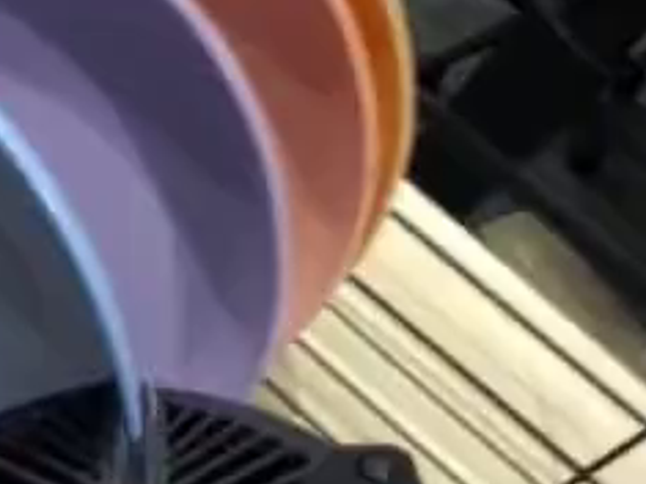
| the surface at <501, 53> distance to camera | 154.8 centimeters |
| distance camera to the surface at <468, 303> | 48.5 centimeters |
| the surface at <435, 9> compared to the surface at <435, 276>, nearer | The surface at <435, 276> |
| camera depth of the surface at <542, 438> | 45.3 centimeters |
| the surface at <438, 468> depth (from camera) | 41.7 centimeters |
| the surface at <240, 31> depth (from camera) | 29.4 centimeters |
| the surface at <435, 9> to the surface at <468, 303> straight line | 207.6 centimeters |
